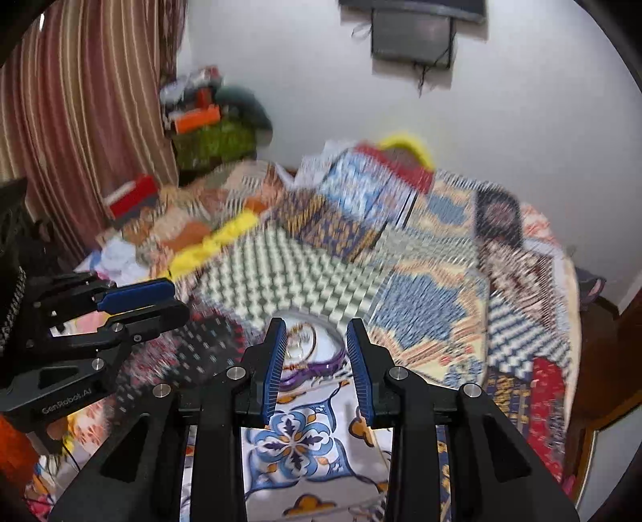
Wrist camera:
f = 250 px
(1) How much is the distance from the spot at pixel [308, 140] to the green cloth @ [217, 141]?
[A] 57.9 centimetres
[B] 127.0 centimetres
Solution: A
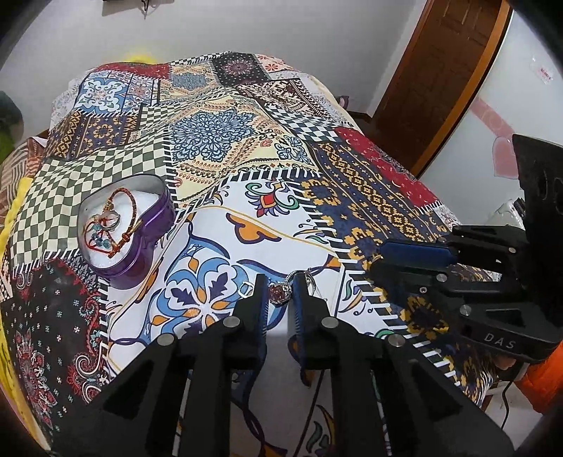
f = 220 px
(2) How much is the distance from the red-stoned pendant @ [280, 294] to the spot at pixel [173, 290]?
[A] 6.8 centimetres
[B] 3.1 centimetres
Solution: A
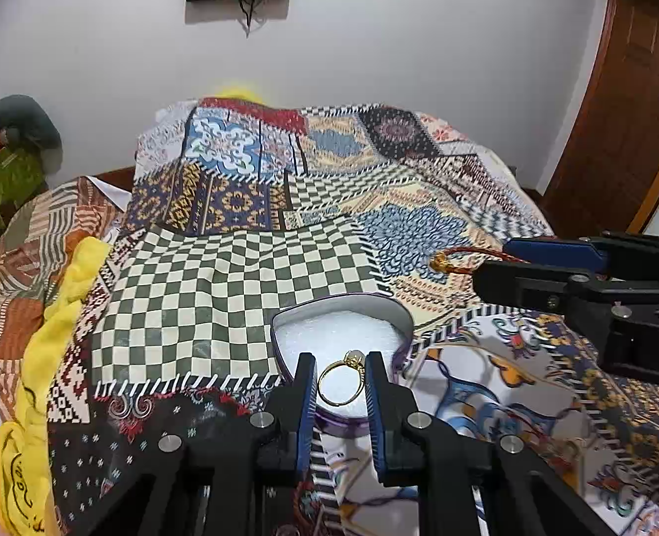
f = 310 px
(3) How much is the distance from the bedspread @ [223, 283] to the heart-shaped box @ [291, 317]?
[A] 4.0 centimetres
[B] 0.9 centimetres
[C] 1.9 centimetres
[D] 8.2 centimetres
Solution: D
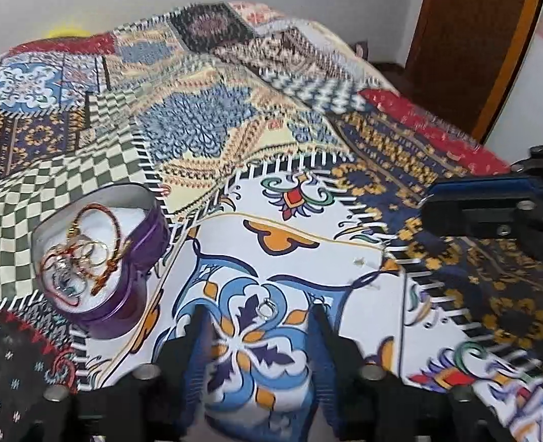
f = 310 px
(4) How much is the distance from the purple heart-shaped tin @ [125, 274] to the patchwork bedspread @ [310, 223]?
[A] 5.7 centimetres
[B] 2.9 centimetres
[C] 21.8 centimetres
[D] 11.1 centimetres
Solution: D
